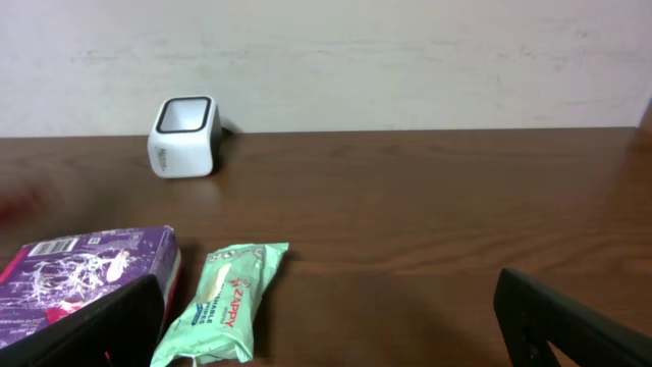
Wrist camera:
| depth at the spot at pixel [420, 263] (millimeters) | 326 |
| range to the spot at pixel [242, 316] (millimeters) | 238 |
| camera depth of the spot at pixel [177, 128] (millimeters) | 470 |
| the spot at pixel [623, 186] depth estimate (millimeters) | 433 |
| viewer distance to the spot at pixel [195, 72] (millimeters) | 555 |
